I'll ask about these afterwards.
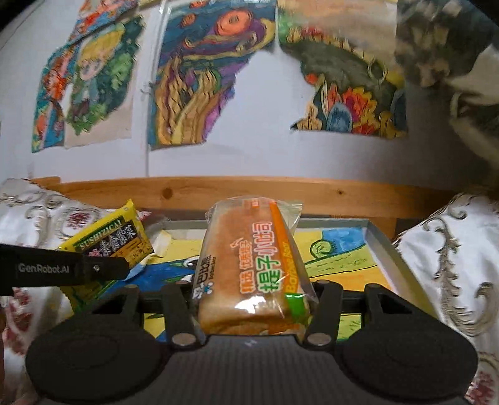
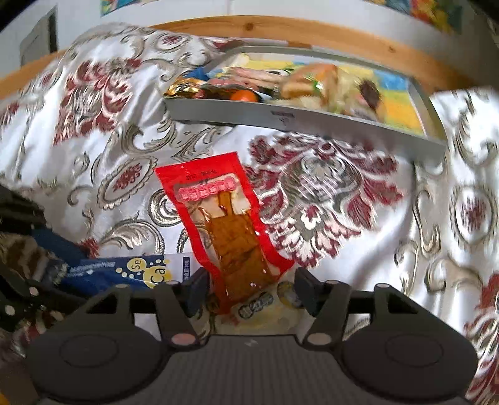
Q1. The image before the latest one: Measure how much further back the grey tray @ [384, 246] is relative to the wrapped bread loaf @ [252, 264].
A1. ~18.4 cm.

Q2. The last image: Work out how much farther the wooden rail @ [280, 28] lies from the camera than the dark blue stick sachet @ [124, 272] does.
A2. ~18.2 cm.

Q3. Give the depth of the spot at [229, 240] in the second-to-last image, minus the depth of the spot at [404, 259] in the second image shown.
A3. -4.8 cm.

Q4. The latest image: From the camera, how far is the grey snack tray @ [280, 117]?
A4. ~22.7 cm.

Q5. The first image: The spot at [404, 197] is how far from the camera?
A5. ~32.4 cm.

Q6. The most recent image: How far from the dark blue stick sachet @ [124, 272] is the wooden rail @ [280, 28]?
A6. ~48.0 cm.

